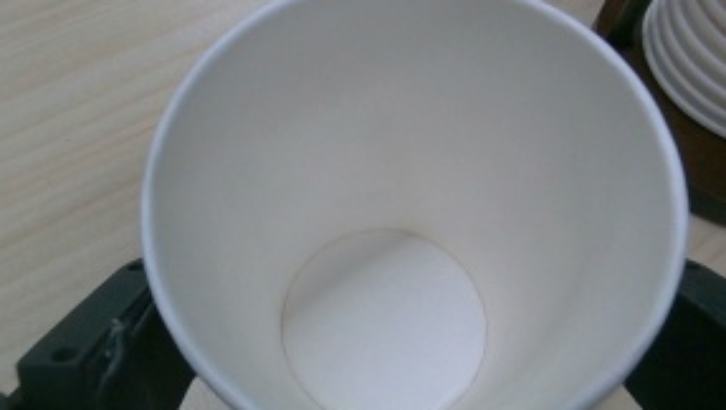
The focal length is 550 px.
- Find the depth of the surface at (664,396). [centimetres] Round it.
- Approximately 8 cm.
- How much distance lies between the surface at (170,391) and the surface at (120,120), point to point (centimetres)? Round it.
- Approximately 12 cm.
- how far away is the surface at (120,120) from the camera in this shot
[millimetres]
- Approximately 175 mm.
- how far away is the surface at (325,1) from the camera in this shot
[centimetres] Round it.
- Approximately 8 cm.
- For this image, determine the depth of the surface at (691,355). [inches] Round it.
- Approximately 3 in.
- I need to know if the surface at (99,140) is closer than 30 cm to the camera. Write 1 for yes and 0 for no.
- 1
